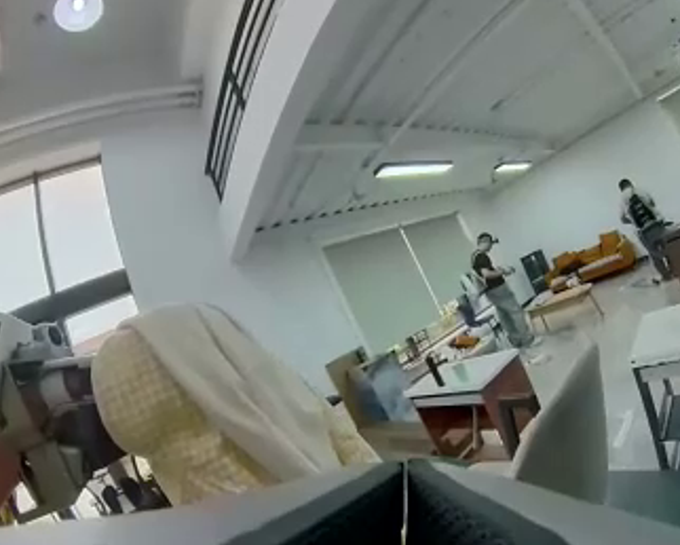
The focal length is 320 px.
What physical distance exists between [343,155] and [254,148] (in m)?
1.087

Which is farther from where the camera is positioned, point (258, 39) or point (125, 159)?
point (125, 159)

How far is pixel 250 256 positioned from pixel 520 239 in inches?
194.64

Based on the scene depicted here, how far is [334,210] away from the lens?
15.066ft

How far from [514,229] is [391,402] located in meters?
4.314

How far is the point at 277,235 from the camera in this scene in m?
4.286

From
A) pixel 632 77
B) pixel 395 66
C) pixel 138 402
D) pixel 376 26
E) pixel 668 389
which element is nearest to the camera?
pixel 138 402

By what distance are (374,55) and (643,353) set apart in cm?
235.5

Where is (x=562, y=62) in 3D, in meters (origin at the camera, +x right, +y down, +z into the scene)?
(2.248, -2.358, 2.608)

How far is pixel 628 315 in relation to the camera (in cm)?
263.2

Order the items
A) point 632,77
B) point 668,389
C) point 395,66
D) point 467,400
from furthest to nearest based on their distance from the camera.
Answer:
point 632,77
point 395,66
point 467,400
point 668,389

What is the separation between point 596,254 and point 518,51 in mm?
4125

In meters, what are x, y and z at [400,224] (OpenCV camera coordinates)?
(0.982, -0.802, 5.243)

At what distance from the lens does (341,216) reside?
4.789 m

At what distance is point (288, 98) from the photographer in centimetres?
184.7

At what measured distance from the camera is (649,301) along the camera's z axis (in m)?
2.626

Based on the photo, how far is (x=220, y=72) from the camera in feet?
10.885

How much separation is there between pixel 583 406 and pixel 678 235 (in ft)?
10.823

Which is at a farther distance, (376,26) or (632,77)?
(632,77)

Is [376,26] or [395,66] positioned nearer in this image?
[376,26]

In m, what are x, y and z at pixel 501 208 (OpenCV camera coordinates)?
(3.148, -1.345, 5.775)

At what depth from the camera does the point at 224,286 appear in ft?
12.519

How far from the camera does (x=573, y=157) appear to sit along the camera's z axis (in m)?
4.557
